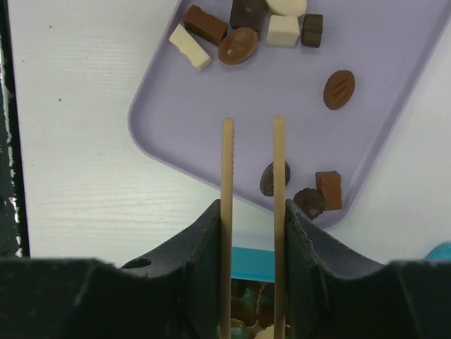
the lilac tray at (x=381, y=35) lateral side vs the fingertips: right
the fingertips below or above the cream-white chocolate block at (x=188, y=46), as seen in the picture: below
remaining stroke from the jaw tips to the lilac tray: 19.2 cm
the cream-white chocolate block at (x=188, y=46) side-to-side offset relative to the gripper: left by 5.4 cm
